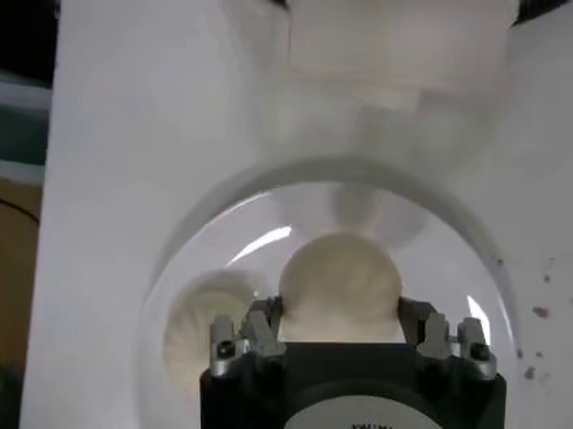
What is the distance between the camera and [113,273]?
1.131 ft

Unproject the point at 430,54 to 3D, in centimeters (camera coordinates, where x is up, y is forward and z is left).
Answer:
(5.8, 13.4, -5.2)

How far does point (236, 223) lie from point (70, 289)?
163 millimetres

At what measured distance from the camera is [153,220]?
341 millimetres

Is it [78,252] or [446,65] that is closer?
[446,65]

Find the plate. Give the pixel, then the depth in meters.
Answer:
[463,262], 0.301 meters

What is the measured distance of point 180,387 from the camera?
0.318 meters

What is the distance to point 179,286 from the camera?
0.317m

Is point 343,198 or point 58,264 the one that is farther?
point 58,264

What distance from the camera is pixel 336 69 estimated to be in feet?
0.462

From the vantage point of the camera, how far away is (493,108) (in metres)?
0.315

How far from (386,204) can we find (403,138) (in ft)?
0.210

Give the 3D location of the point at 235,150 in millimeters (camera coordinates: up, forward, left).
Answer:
(54, 333, 43)

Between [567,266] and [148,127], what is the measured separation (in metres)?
0.386

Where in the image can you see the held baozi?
[339,283]

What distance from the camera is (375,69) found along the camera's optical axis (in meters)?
0.139

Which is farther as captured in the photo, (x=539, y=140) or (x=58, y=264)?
(x=58, y=264)

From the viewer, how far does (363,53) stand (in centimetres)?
13.8
